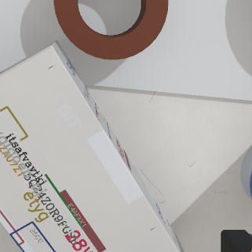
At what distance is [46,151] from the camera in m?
0.192

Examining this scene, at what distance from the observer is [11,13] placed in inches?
8.22

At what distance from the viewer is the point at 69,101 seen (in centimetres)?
18.7

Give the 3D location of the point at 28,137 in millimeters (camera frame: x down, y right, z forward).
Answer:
(5, -43, 189)

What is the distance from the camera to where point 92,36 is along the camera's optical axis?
0.196 m

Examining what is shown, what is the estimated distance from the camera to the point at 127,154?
0.777 ft

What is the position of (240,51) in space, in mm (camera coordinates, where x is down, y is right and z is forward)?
(-41, 63, 224)

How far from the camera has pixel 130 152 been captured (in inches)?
9.32

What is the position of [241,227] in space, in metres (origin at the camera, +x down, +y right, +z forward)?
(0.064, 0.073, 0.257)

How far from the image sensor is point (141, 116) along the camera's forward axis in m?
0.232

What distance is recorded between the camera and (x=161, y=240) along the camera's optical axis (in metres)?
0.210

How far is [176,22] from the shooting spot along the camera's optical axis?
217mm
